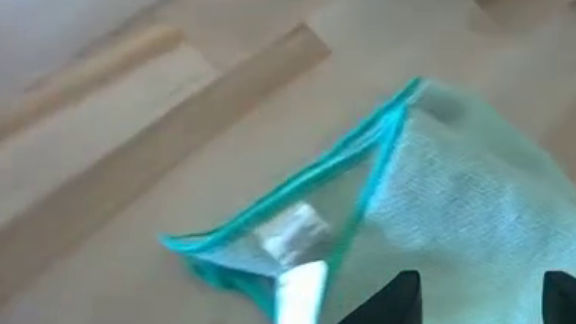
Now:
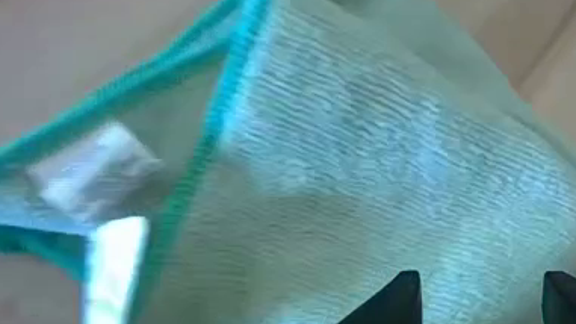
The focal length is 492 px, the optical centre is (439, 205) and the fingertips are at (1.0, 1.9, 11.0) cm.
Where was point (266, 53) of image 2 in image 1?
[399, 156]
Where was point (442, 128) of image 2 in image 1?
[517, 206]
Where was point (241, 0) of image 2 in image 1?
[378, 121]
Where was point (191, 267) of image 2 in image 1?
[345, 299]
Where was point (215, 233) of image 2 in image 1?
[361, 276]
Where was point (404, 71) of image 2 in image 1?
[489, 167]
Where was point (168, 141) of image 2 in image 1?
[333, 214]
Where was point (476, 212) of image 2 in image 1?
[544, 266]
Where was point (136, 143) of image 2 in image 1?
[316, 214]
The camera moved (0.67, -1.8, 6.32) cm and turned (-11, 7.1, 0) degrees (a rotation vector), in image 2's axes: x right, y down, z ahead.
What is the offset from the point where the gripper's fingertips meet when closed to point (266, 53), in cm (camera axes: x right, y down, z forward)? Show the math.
Match in image 1: (399, 156)
Lens distortion: small
Corrected for the turn = (399, 156) rotated by (11, -7.1, 0) degrees = (334, 56)
Parallax in x = 334 - 266 = 68 px
Pixels from centre = 334 - 439 = -105 px
Depth = (focal length * move right - pixels from centre * move ahead) / parallax = (492 * 0.67 - (-105) * 6.32) / 68 = (329.64 - (-663.6)) / 68 = 993.24 / 68 = 14.6 cm
Right of the camera = (x - centre x) * depth / focal length = (266 - 439) * 14.6 / 492 = -5.1 cm
Down from the camera = (y - centre y) * depth / focal length = (53 - 205) * 14.6 / 492 = -4.5 cm
Offset = (right, down, depth) - fingertips = (-5.1, -4.5, 14.6) - (1.0, 1.9, 11.0) = (-6.1, -6.4, 3.6) cm
Between the fingers? no
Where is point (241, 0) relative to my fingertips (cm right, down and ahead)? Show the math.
Match in image 1: (378, 121)
Lens distortion: small
Corrected for the turn = (378, 121) rotated by (11, -7.1, 0) degrees = (309, 16)
Parallax in x = 309 - 241 = 68 px
Pixels from centre = 309 - 439 = -130 px
Depth = (focal length * move right - pixels from centre * move ahead) / parallax = (492 * 0.67 - (-130) * 6.32) / 68 = (329.64 - (-821.6)) / 68 = 1151.24 / 68 = 16.9 cm
Right of the camera = (x - centre x) * depth / focal length = (241 - 439) * 16.9 / 492 = -6.8 cm
Down from the camera = (y - centre y) * depth / focal length = (0 - 205) * 16.9 / 492 = -7.0 cm
Offset = (right, down, depth) - fingertips = (-6.8, -7.0, 16.9) - (1.0, 1.9, 11.0) = (-7.8, -8.9, 5.9) cm
Between the fingers? no
